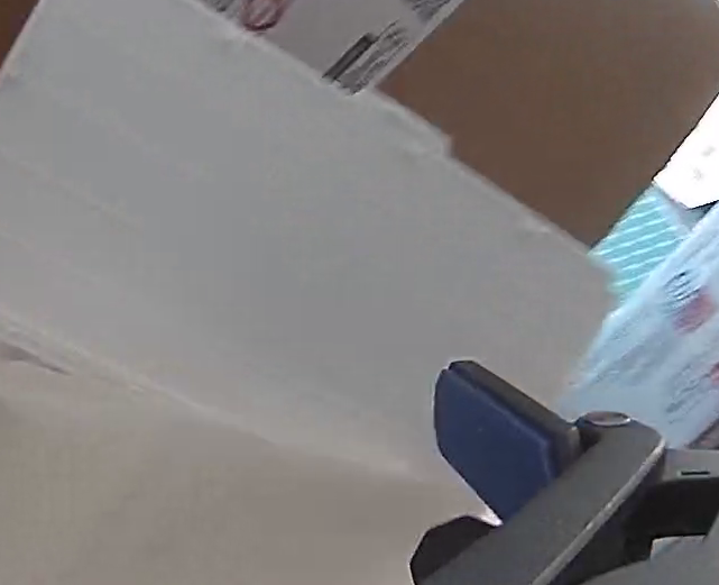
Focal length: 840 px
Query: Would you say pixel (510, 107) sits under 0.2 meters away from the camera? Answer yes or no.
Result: no
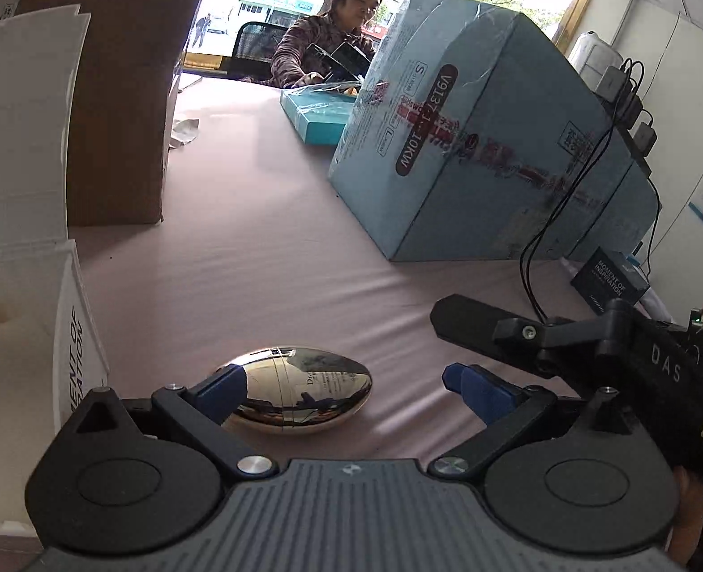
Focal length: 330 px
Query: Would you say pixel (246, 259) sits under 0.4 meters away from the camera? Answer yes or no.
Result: yes
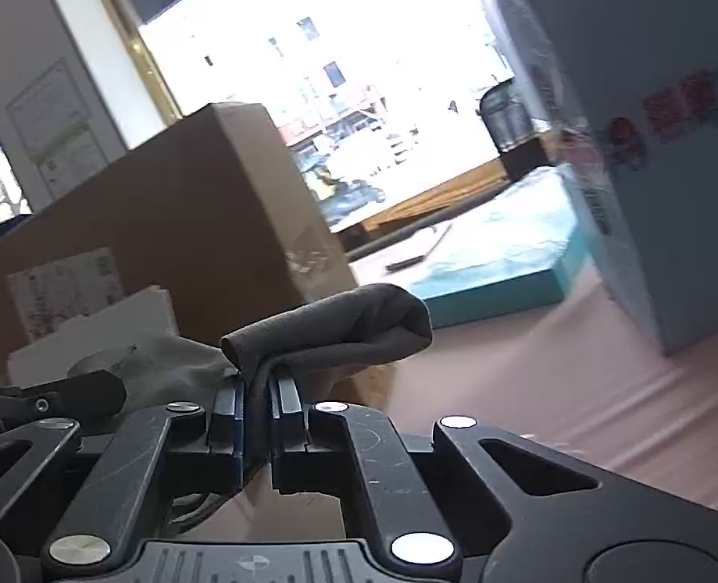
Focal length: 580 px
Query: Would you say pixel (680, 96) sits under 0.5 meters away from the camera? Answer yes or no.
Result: yes
